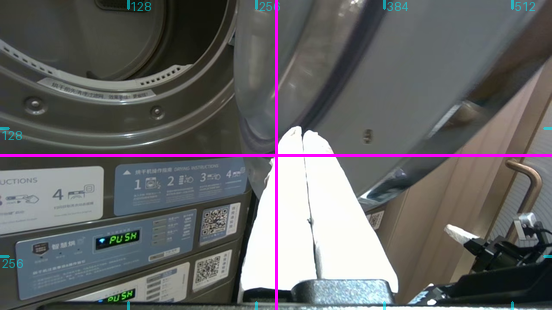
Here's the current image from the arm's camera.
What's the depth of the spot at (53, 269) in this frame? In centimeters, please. 44.0
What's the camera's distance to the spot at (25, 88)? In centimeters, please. 37.6
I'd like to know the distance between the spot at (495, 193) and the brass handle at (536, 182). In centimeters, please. 13.3
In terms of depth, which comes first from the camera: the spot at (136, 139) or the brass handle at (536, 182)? spot at (136, 139)
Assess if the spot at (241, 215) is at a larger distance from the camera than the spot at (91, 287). yes
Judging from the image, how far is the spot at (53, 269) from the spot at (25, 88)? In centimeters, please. 27.8
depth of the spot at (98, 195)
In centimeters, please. 44.7
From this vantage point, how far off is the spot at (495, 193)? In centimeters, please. 91.4
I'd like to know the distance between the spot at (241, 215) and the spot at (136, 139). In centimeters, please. 31.8
